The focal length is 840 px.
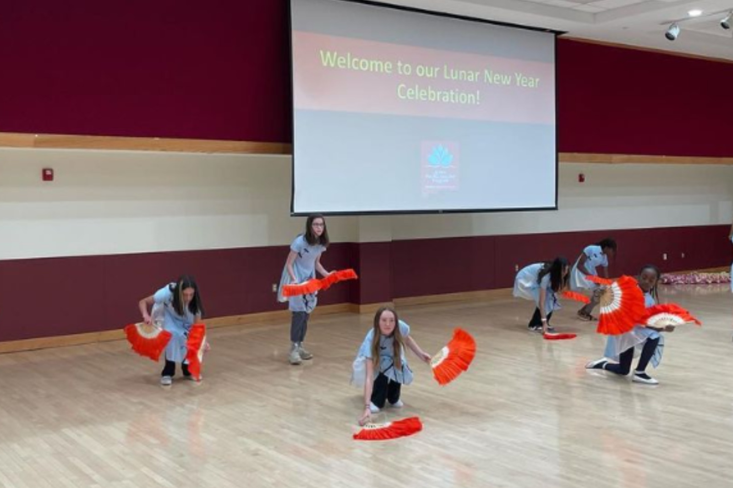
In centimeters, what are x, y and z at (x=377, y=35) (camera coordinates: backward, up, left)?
(-1045, 257, -14)

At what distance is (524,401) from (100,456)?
3074 millimetres

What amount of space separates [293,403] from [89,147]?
12.5 feet

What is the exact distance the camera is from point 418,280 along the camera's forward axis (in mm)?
12377

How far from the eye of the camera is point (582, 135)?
13.1 meters

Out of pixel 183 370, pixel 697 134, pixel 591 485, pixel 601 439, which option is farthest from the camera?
pixel 697 134

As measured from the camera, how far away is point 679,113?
14.5 m

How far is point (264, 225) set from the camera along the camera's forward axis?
10.9 meters

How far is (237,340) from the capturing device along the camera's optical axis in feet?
31.0

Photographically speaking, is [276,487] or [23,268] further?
[23,268]

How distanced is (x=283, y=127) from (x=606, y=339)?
4429 millimetres

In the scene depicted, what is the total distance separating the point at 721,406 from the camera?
6.05m

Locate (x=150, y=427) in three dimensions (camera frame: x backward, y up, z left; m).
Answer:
(-5.85, -1.27, 1.50)

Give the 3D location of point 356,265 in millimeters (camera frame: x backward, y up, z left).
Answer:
(-11478, -297, 139)

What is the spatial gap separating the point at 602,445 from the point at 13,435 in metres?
3.88

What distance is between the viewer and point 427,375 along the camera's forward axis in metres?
7.40

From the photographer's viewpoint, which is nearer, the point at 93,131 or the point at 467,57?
the point at 93,131

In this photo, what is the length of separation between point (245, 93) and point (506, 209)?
166 inches

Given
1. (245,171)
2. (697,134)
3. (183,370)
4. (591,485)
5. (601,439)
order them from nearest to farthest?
(591,485) < (601,439) < (183,370) < (245,171) < (697,134)

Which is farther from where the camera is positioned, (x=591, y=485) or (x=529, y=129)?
(x=529, y=129)

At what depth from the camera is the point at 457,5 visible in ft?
34.9

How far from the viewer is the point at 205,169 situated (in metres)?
10.3

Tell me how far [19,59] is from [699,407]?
6.83 metres
